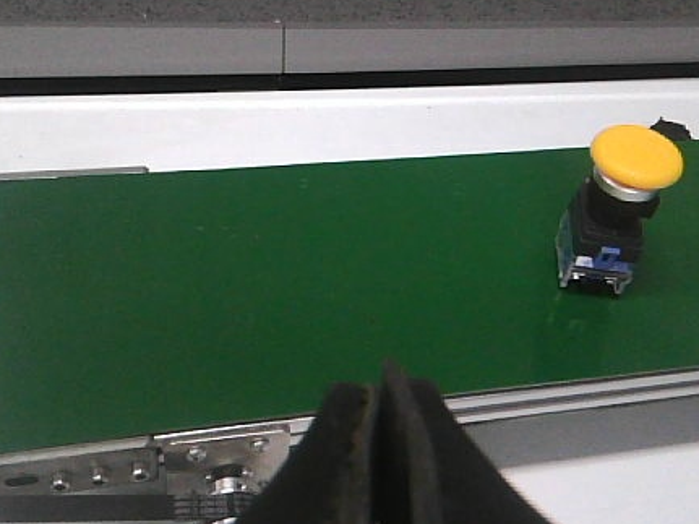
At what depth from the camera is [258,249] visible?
0.38 metres

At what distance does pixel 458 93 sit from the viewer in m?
0.58

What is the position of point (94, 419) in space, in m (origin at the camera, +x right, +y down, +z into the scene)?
(-0.097, 0.060, 0.309)

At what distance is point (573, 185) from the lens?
1.383ft

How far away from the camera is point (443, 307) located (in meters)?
0.36

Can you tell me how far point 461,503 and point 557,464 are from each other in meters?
0.33

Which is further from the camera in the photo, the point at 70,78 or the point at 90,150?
the point at 70,78

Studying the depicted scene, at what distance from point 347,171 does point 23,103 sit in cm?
25.1

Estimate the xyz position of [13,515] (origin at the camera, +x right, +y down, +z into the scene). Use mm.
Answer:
(-117, 89, 286)

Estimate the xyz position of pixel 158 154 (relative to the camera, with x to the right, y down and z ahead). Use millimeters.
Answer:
(-122, -68, 512)

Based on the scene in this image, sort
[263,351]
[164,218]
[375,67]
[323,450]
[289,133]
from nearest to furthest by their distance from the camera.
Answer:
[323,450], [263,351], [164,218], [289,133], [375,67]

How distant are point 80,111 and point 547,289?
0.34 metres

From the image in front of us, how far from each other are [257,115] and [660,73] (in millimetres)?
322

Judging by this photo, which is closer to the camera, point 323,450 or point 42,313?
point 323,450

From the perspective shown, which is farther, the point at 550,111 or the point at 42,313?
the point at 550,111

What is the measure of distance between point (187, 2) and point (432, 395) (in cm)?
45.2

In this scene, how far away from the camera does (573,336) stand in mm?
353

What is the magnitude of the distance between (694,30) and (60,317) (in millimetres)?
505

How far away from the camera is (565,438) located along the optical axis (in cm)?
39.5

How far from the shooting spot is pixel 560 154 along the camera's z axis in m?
0.44

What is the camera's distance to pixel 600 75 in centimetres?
61.5

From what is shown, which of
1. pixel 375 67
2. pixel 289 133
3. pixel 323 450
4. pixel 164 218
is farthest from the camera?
pixel 375 67

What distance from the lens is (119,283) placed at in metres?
0.35
